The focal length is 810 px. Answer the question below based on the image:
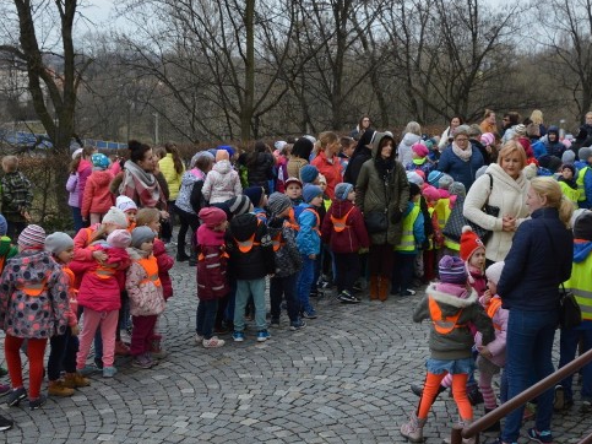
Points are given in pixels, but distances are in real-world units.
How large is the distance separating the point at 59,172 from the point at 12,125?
1869 cm

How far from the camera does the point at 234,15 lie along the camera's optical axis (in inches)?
902

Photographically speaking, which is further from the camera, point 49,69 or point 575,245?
point 49,69

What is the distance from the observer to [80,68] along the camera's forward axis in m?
20.5

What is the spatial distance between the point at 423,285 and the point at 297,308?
8.05 feet

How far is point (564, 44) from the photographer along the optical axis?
34787 millimetres

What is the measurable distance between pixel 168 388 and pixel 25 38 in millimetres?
14118

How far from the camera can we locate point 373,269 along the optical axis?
392 inches

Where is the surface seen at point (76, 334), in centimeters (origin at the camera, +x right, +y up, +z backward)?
(-186, -95, -696)

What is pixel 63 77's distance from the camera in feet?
65.9

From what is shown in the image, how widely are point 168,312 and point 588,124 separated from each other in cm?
1036

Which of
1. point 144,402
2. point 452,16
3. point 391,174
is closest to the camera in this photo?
point 144,402

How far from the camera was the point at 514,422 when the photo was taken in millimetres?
5496

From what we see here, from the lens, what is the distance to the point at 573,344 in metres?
6.24

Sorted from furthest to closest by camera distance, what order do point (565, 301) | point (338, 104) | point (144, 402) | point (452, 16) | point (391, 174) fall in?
point (452, 16) > point (338, 104) > point (391, 174) > point (144, 402) > point (565, 301)

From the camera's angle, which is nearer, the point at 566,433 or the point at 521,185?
the point at 566,433

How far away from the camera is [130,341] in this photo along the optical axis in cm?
797

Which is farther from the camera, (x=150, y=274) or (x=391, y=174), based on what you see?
(x=391, y=174)

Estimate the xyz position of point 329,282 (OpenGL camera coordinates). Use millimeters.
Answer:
(444, -810, -10822)

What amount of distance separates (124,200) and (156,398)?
2413 millimetres

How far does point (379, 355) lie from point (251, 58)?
52.5 ft

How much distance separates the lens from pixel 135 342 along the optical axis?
768cm

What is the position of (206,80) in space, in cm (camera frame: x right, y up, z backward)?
(-270, 427, -2444)
